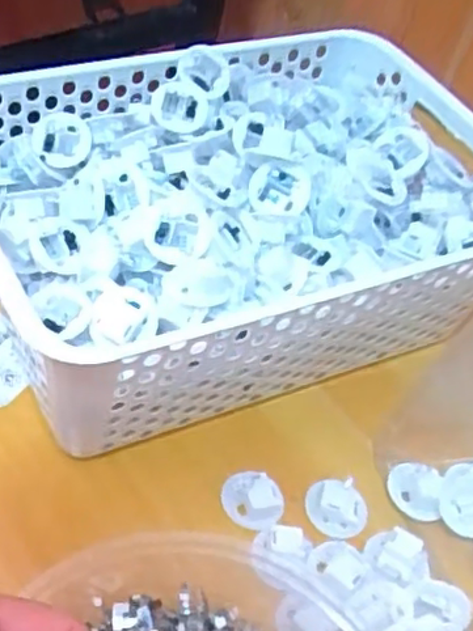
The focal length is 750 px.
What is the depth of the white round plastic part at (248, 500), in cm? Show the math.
Opposite edges: (220, 500), (284, 500)
Actual size ≈ 3.3 cm
Apparent size = 284 − 220 = 64 px
Depth = focal length × actual size ÷ apparent size = 750 × 3.3 ÷ 64 = 38.7 cm
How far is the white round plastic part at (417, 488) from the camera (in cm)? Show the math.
Opposite edges: (414, 462), (414, 520)
Actual size ≈ 3.1 cm
Apparent size = 520 − 462 = 58 px
Depth = focal length × actual size ÷ apparent size = 750 × 3.1 ÷ 58 = 40.1 cm
